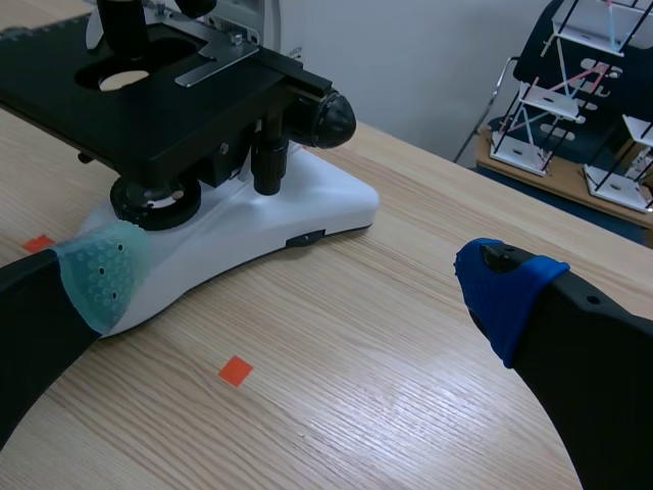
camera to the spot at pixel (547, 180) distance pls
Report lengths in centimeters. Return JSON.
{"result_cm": 106.1}
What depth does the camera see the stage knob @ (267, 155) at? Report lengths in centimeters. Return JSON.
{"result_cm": 28.9}
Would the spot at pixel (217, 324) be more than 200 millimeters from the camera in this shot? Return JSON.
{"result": true}
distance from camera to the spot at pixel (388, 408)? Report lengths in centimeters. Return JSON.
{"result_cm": 31.3}
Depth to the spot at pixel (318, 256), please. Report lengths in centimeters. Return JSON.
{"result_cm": 40.1}
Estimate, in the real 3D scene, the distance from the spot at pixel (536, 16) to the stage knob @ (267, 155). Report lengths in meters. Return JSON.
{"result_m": 1.200}
